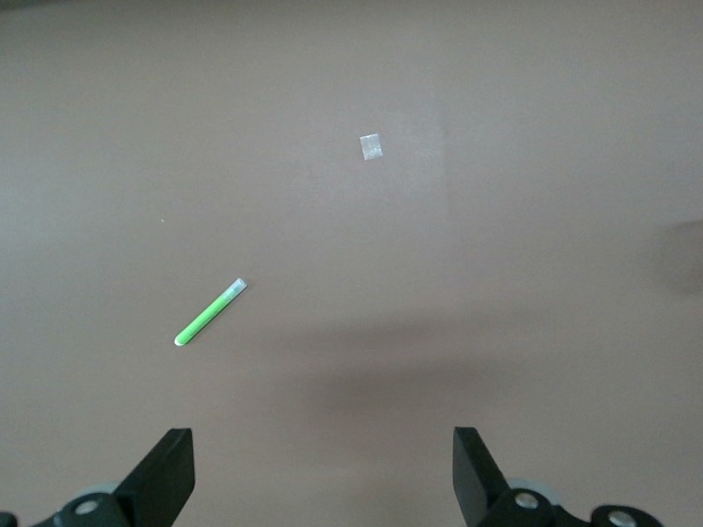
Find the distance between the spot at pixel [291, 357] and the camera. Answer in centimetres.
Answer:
61.0 centimetres
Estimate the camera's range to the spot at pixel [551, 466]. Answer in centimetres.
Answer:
58.6 centimetres
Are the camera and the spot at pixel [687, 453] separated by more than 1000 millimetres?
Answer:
No
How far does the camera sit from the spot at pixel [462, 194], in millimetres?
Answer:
568 millimetres
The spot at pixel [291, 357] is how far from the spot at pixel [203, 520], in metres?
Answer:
0.291 metres
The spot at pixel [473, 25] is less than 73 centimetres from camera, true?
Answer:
Yes
